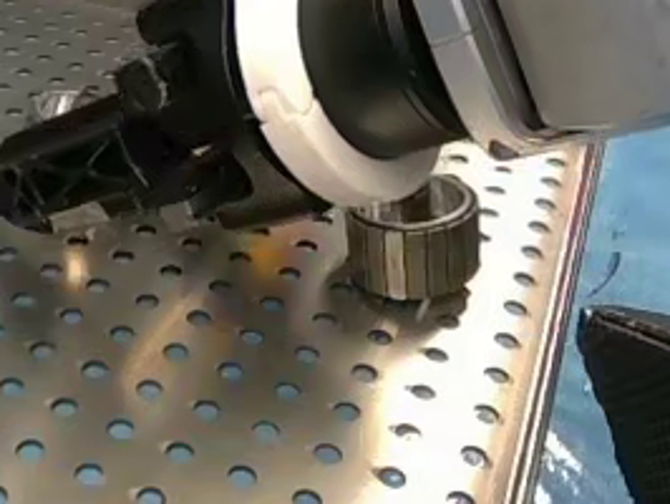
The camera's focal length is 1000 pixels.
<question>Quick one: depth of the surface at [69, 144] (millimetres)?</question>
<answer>253 millimetres</answer>
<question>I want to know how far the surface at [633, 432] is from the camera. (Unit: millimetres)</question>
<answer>105 millimetres</answer>
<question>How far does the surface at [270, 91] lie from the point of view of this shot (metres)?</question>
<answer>0.218 metres</answer>
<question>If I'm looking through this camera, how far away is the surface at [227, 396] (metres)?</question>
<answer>0.254 metres</answer>
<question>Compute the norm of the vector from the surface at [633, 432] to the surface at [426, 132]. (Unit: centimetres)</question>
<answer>12.3 centimetres</answer>
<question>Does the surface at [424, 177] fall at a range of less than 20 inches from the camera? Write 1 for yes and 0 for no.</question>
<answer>1</answer>
